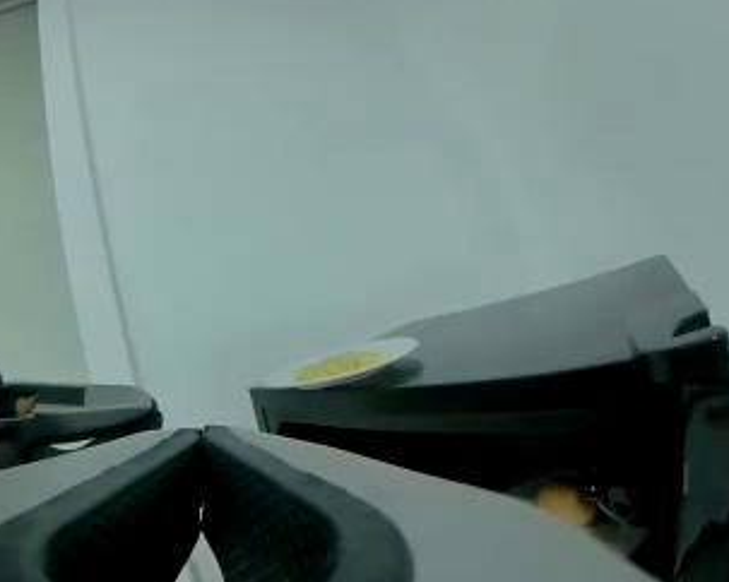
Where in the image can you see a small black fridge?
(525, 347)

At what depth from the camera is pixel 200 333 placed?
74.4cm

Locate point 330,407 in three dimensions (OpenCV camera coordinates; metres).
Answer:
(-0.025, 0.101, 0.318)

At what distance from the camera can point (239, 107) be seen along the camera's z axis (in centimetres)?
83.9

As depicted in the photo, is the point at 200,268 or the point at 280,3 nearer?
the point at 200,268

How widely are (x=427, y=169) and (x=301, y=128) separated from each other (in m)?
0.362

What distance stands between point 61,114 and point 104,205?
1.001 feet

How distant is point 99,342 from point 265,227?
47.0cm

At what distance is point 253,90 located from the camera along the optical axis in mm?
861

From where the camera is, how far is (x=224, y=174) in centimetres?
80.3

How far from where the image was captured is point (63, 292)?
729 mm

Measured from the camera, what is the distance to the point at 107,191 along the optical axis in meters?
0.676

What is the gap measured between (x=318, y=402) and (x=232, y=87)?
2.862 feet

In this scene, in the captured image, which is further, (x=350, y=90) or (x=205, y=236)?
(x=350, y=90)

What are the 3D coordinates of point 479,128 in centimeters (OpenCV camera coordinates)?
(31.2, -39.6, 92.2)

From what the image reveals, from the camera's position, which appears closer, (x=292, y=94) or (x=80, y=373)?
(x=80, y=373)

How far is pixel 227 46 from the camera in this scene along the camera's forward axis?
0.848 metres

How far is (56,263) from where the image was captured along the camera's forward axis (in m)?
0.725
